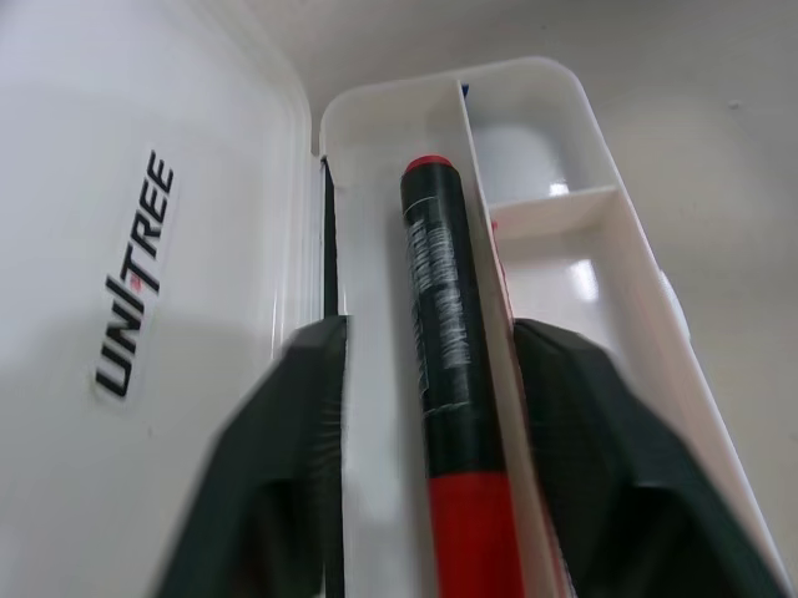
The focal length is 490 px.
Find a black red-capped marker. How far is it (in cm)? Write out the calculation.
Position in the image: (443, 361)
Edge pixels: (419, 383), (490, 375)
Size in pixels = sqrt((490 - 419)**2 + (383 - 375)**2) = 71 px
True size ~ 1.7 cm
Distance from the camera = focal length * true size / size in pixels = 490 * 1.7 / 71 = 11.7 cm
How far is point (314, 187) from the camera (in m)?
0.155
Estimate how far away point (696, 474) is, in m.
0.066
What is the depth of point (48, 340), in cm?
8.1
